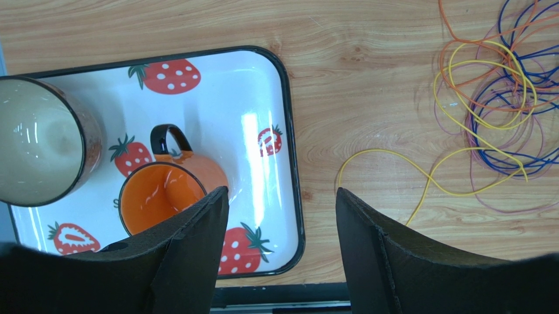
Along the tool axis, the larger cup at pixel (51, 148) sits beyond the tool tip by 5.4 inches.
From the hand's current position, the tray at pixel (228, 107) is to the left.
The orange mug at pixel (167, 184) lies roughly 9.0 inches from the fingertips.
Along the tool axis, the tray at pixel (228, 107) sits beyond the tool tip by 6.9 inches.
